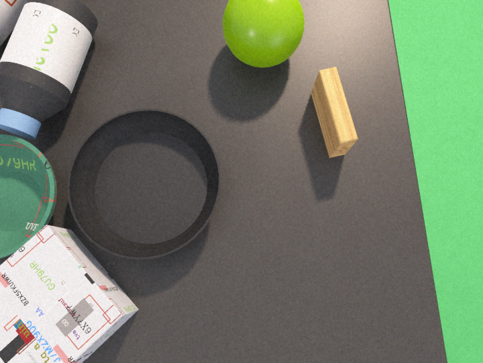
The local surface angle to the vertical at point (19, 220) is 90 deg.
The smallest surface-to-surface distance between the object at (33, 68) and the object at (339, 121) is 19 centimeters.
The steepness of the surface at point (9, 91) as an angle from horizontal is 34 deg.
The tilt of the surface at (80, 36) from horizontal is 73 deg.
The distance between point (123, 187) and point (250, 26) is 16 centimeters.
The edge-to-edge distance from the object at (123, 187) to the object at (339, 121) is 9 centimeters.
